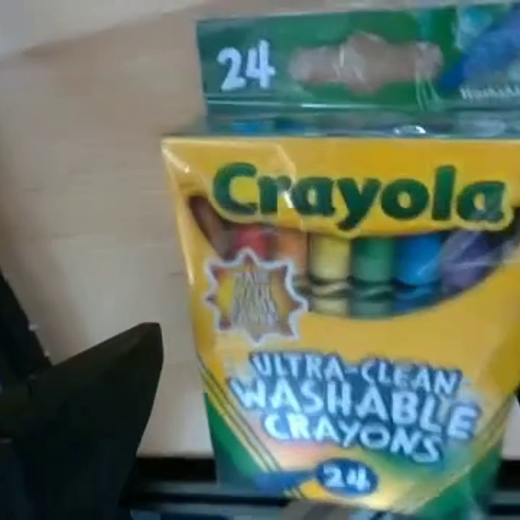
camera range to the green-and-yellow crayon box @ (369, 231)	4 in
